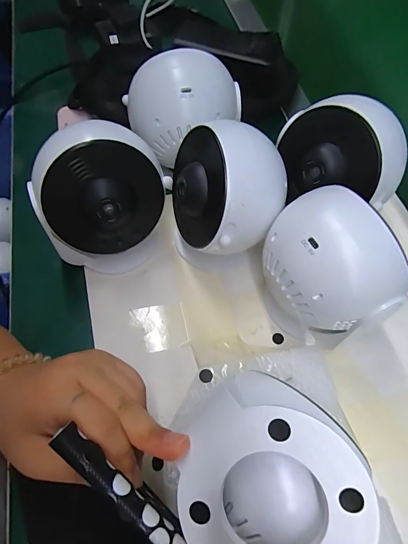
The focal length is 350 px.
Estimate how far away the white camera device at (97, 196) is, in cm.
30.9
